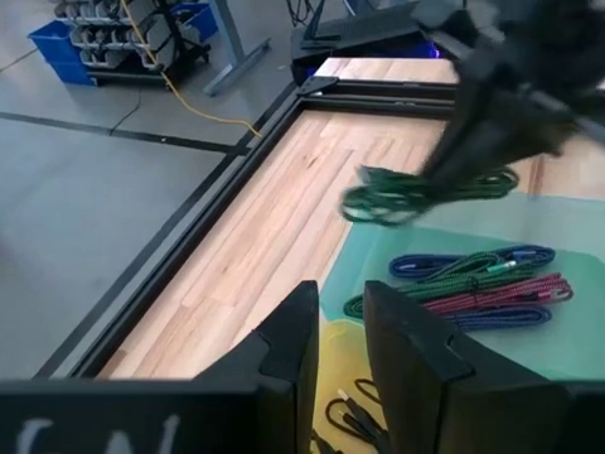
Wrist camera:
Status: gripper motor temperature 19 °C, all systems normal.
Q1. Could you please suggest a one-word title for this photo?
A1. Cables

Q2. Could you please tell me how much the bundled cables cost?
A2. I'm sorry, but I can't tell the price of the cables from a photo.

Q3. vertical offset of the point at <347, 380> from the tool axis in the tool frame? Answer in centimeters.
A3. down: 21.0 centimetres

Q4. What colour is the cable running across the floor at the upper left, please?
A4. The cable running across the floor is yellow.

Q5. Give the horizontal offset in the image from the fingertips to the point at <347, 380>. Answer in centimeters.
A5. right: 2.8 centimetres

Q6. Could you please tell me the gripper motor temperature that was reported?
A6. The reported gripper motor temperature is 19 °C.

